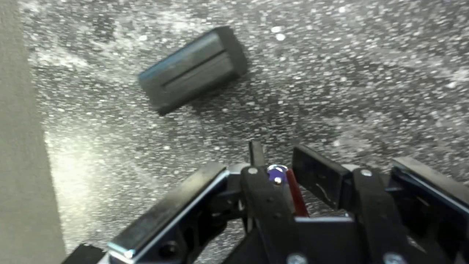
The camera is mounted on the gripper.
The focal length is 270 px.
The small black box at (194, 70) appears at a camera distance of 21.5 centimeters.
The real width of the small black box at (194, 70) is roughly 4.0 centimeters.
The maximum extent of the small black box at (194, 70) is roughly 9.3 centimeters.
